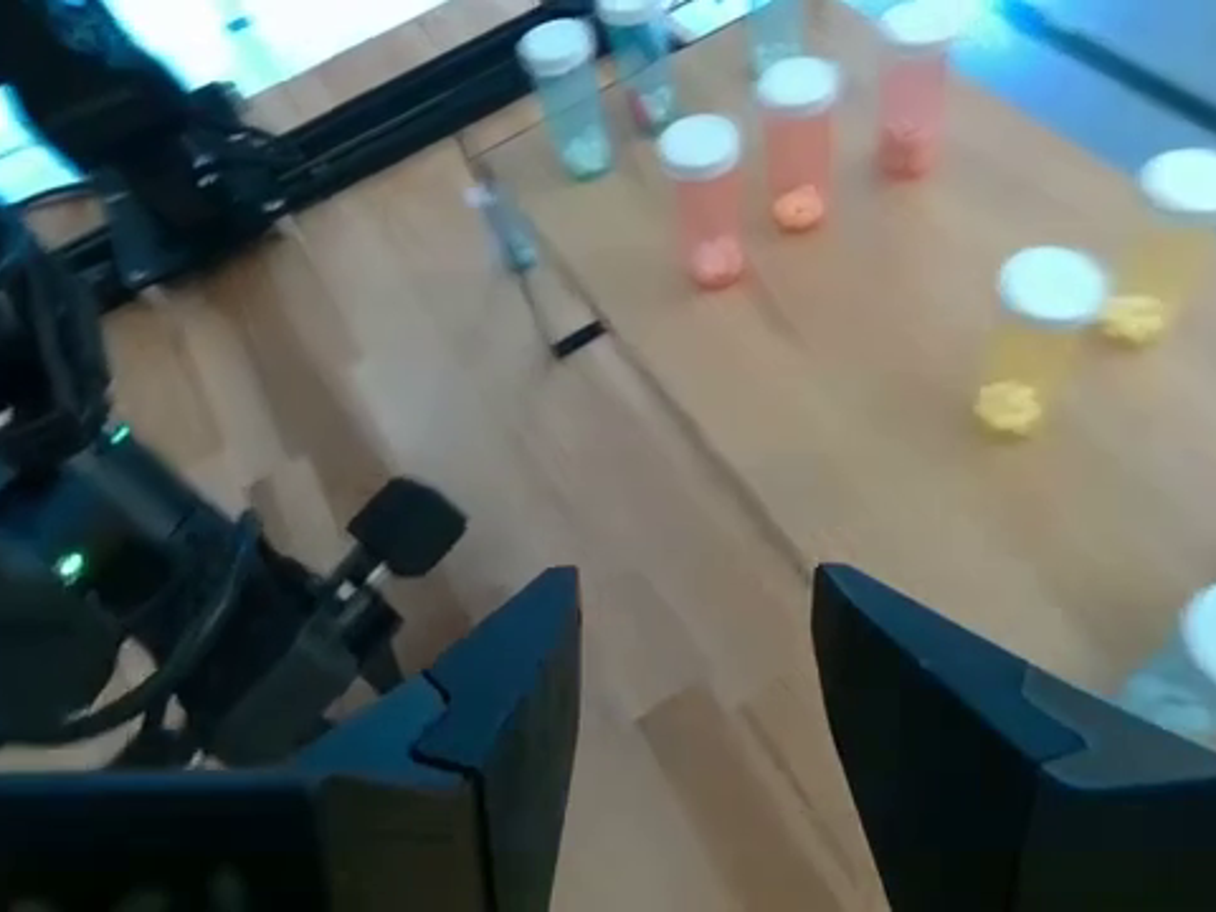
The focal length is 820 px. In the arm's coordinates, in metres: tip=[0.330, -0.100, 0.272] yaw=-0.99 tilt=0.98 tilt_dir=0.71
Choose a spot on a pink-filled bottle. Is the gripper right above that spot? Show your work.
Pink-filled bottle: pixel (799, 87)
Where the gripper would land: (785, 884)
Gap right in the image ≈ 0.034 m
Gap up in the image ≈ 0.214 m
Image right, in the arm's axes = (cos(yaw), sin(yaw)) = (cos(-0.99), sin(-0.99)) = (0.549, -0.836)
Image up, in the arm's axes = (-sin(yaw), cos(yaw)) = (0.836, 0.549)
Move = gap right × image right + gap up × image up = 0.034 × (0.549, -0.836) + 0.214 × (0.836, 0.549) = (0.198, 0.089) m
New position = tip + move = (0.330, -0.100) + (0.198, 0.089) = (0.528, -0.011) m
Length of the move = √(0.198² + 0.089²) = 0.217 m
Lined up (within 0.02 m)? 0.217 ≥ 0.02, so no
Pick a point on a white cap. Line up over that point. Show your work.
White cap: pixel (1052, 277)
Where the gripper would land: (785, 884)
Gap right in the image ≈ 0.090 m
Gap up in the image ≈ 0.117 m
Image right, in the arm's axes = (cos(yaw), sin(yaw)) = (cos(-0.99), sin(-0.99)) = (0.549, -0.836)
Image up, in the arm's axes = (-sin(yaw), cos(yaw)) = (0.836, 0.549)
Move = gap right × image right + gap up × image up = 0.090 × (0.549, -0.836) + 0.117 × (0.836, 0.549) = (0.147, -0.011) m
New position = tip + move = (0.330, -0.100) + (0.147, -0.011) = (0.477, -0.111) m
Length of the move = √(0.147² + (-0.011)²) = 0.147 m
Lined up before the move (within 0.02 m)? 0.147 ≥ 0.02, so no
